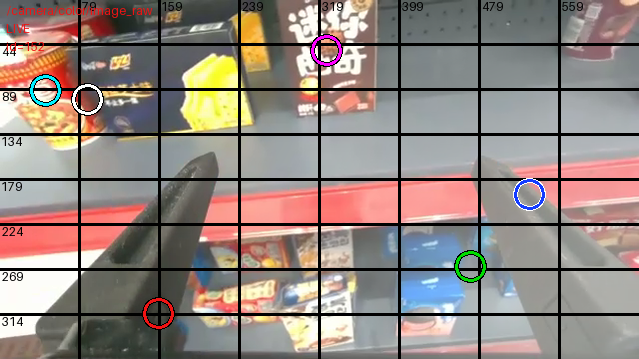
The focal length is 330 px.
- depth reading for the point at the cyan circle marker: 12.5 inches
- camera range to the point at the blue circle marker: 3.9 inches
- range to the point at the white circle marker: 13.7 inches
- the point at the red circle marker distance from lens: 3.1 inches
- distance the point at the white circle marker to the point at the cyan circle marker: 1.4 inches
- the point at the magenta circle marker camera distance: 12.3 inches
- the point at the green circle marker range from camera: 26.3 inches
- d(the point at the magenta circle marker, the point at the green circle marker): 21.8 inches
